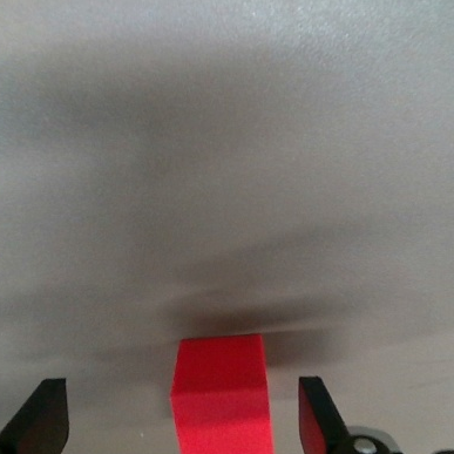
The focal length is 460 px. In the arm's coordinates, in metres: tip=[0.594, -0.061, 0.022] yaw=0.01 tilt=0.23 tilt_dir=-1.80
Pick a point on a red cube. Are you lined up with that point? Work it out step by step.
Red cube: pixel (218, 392)
Spot straight below the gripper: (183, 385)
Offset right in the image ~ 0.013 m
Offset up in the image ~ 0.001 m
Image right, in the arm's axes = (cos(yaw), sin(yaw)) = (cos(0.01), sin(0.01)) = (1.000, 0.010)
Image up, in the arm's axes = (-sin(yaw), cos(yaw)) = (-0.010, 1.000)
Move = offset right * image right + offset up * image up = 0.013 * (1.000, 0.010) + 0.001 * (-0.010, 1.000) = (0.013, 0.001) m
New position = tip + move = (0.594, -0.061) + (0.013, 0.001) = (0.607, -0.060) m
Length of the move = sqrt(0.013**2 + 0.001**2) = 0.013 m
Lined up (within 0.02 m)? 0.013 < 0.02, so yes
